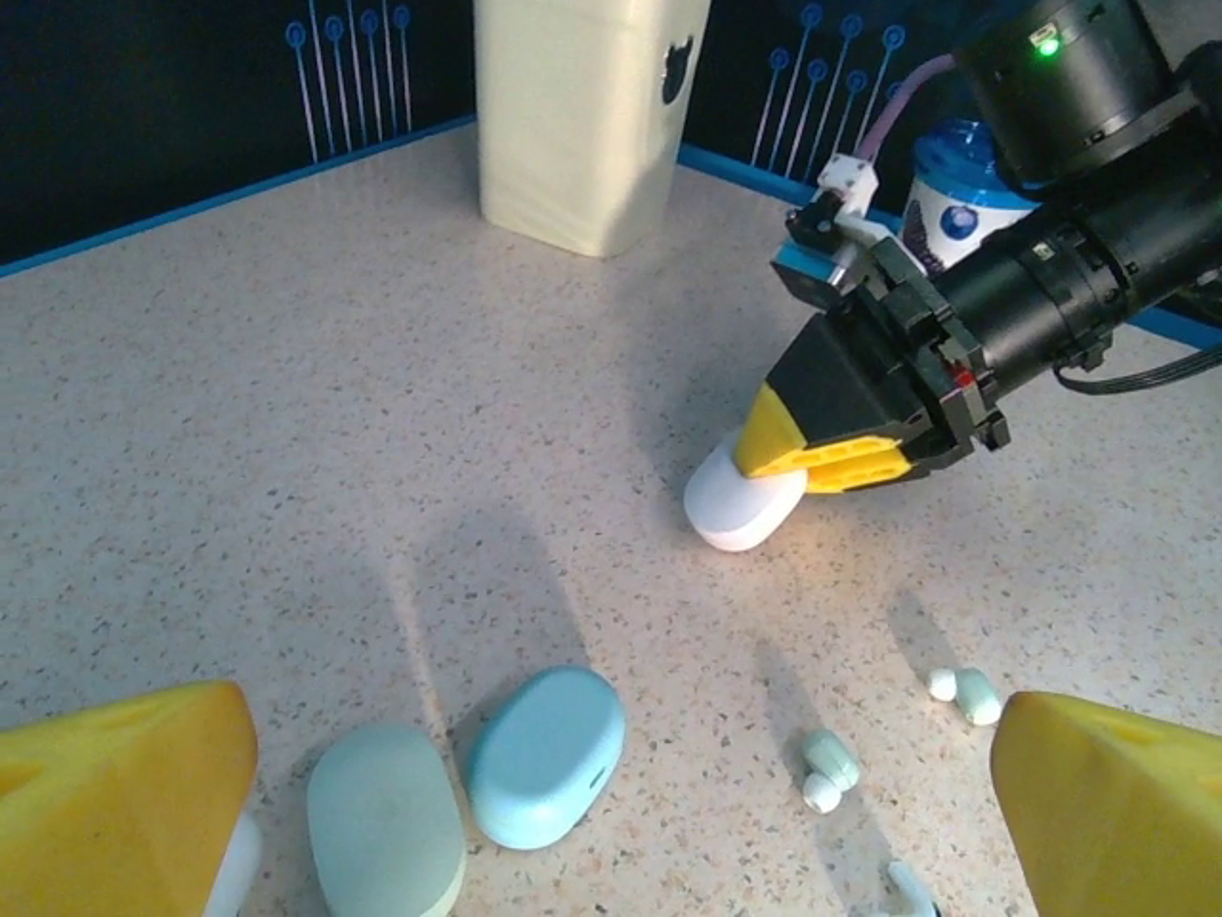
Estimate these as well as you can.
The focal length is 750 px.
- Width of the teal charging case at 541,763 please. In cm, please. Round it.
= 4
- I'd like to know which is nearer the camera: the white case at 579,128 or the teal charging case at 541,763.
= teal charging case
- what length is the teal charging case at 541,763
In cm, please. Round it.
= 6
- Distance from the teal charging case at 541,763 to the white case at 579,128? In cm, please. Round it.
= 39
